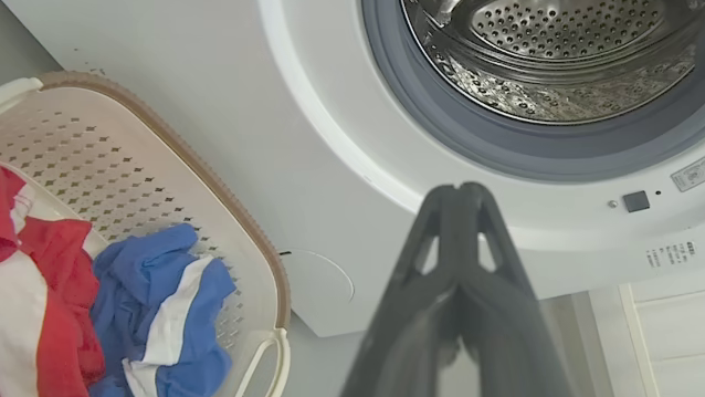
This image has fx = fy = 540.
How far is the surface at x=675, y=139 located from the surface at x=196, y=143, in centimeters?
Estimated: 46.7 cm.

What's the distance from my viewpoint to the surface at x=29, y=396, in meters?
It's 0.427 m away.

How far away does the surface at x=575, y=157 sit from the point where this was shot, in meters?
Approximately 0.494 m.

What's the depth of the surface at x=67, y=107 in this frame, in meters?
0.478 m, roughly.

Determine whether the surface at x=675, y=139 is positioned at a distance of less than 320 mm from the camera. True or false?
false

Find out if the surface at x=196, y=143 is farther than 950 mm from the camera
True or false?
false

